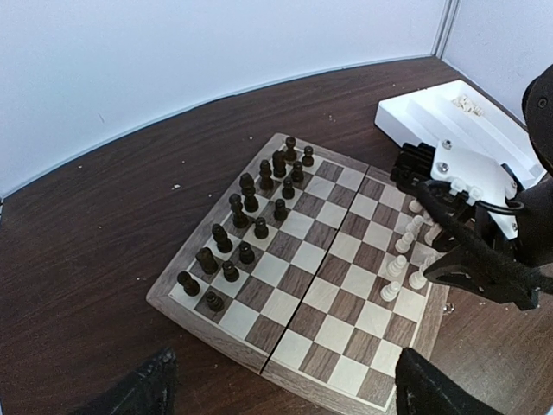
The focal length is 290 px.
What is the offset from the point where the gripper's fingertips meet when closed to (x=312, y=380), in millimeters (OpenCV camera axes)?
(24, 96, 140)

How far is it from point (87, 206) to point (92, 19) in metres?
0.29

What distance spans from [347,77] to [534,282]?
0.53 meters

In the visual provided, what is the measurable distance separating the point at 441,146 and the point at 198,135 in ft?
1.26

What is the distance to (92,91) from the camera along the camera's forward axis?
39.5 centimetres

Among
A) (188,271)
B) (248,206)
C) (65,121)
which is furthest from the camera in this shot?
(65,121)

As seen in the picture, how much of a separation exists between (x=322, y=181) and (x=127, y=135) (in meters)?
0.36

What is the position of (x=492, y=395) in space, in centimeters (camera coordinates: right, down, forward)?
(23.4, 20.2, 22.7)

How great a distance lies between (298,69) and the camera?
0.57 m

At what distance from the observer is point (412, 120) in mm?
469

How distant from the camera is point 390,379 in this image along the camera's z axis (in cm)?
23.0

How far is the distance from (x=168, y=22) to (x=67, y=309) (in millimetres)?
452

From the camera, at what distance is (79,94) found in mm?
385

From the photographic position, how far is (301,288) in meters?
0.28

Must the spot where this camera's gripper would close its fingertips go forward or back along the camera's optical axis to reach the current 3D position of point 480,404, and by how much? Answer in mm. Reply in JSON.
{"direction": "back", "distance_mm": 40}

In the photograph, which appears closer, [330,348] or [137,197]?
[330,348]

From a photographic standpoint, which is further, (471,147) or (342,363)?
(471,147)

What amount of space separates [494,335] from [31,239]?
665mm

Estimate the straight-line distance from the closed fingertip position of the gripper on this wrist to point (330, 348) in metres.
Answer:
0.18

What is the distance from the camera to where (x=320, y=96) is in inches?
20.13

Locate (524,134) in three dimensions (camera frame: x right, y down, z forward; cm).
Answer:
(47.2, -16.1, 42.4)

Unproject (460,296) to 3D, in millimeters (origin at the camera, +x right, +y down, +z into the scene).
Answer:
(211, 97, 297)

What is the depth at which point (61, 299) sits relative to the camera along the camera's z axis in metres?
0.29

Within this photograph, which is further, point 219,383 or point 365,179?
point 365,179

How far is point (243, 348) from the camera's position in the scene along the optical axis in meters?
0.25

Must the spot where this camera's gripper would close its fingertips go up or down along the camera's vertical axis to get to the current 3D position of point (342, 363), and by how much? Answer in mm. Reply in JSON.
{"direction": "down", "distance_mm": 83}

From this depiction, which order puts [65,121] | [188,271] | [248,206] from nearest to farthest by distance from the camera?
[188,271], [248,206], [65,121]
